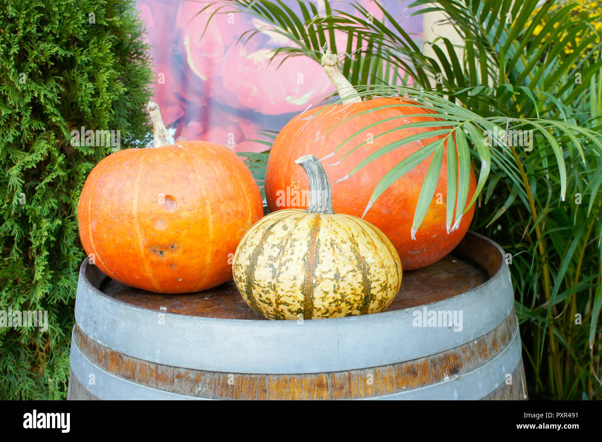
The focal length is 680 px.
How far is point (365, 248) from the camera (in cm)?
90.8
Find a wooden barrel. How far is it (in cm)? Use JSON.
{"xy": [306, 355], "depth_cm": 82.1}
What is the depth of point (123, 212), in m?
1.005
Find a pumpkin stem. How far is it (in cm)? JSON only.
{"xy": [317, 186], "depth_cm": 96.9}
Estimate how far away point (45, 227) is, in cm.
144.3
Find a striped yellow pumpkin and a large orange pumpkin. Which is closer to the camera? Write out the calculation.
Striped yellow pumpkin: pixel (315, 261), depth ≈ 88.6 cm
Large orange pumpkin: pixel (367, 177), depth ≈ 106.7 cm
Comparison: 88.6 < 106.7
Answer: striped yellow pumpkin
